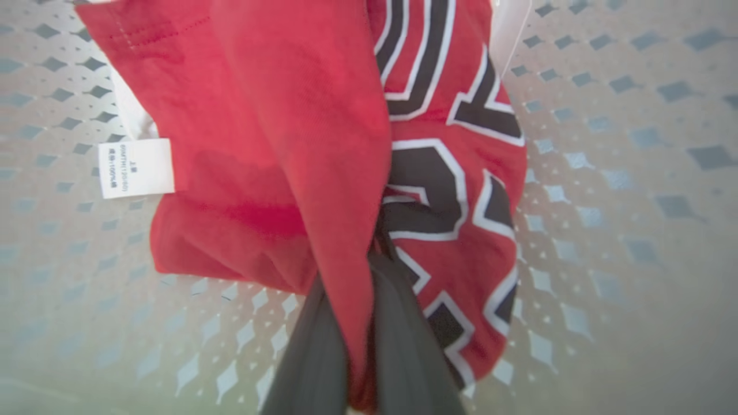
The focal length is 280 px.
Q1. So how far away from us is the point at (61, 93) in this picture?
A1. Relative to the camera, the point at (61, 93) sits at a depth of 11.7 cm.

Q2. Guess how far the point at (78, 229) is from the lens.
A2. From the viewpoint of this photo, the point at (78, 229) is 10.8 cm away.

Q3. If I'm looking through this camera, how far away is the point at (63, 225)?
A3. In camera coordinates, the point at (63, 225) has a depth of 10.6 cm.

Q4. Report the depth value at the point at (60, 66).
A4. The point at (60, 66) sits 11.5 cm from the camera.

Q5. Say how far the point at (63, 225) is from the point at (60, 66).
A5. The real-world distance between the point at (63, 225) and the point at (60, 66) is approximately 7.1 cm.

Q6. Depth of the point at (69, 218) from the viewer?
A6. The point at (69, 218) appears at a camera distance of 10.9 cm.

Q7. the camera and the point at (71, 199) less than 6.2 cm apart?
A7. No.

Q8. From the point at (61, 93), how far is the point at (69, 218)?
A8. The straight-line distance between the point at (61, 93) and the point at (69, 218) is 5.8 cm.

